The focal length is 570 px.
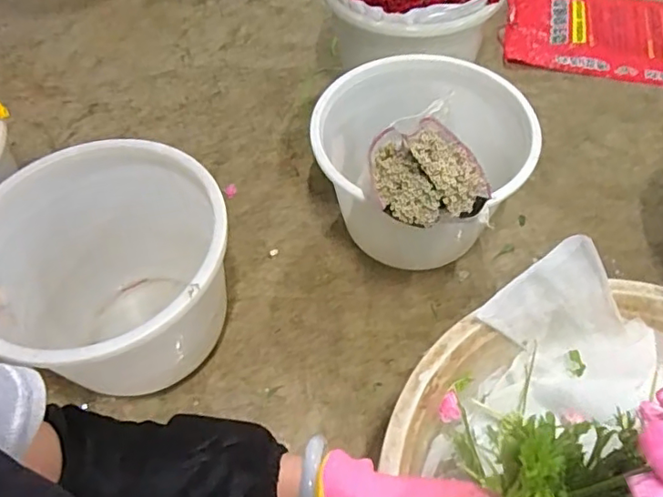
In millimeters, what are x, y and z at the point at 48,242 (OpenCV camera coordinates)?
(-769, -16, 1544)

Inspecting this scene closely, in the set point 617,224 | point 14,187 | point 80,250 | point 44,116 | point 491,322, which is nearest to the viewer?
point 491,322

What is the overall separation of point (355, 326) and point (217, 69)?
4.276ft

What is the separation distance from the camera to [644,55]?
88.57 inches

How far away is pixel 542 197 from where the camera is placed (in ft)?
5.922

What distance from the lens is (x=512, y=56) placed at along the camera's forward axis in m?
2.216

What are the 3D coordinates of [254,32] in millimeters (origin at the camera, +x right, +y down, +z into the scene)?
(-333, -935, 2453)

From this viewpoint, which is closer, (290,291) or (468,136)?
(468,136)

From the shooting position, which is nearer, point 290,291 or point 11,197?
point 11,197

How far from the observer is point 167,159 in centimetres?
139.8

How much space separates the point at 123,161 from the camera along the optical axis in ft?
4.806

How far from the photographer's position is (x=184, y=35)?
8.022 feet

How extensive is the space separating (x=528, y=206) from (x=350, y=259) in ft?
1.927

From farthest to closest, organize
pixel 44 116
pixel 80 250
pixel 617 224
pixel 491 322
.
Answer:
pixel 44 116
pixel 617 224
pixel 80 250
pixel 491 322

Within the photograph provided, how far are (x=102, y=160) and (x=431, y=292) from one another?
0.953 meters

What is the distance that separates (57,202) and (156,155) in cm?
31.1

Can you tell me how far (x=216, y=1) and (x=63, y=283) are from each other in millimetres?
1634

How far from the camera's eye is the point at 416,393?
0.863m

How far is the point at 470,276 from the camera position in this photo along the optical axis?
5.415 ft

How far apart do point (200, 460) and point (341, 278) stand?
131.8 cm

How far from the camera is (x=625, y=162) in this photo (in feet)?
6.296

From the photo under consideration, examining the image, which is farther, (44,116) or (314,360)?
(44,116)

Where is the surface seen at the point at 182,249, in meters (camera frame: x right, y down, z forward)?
(-0.439, 0.004, 1.676)
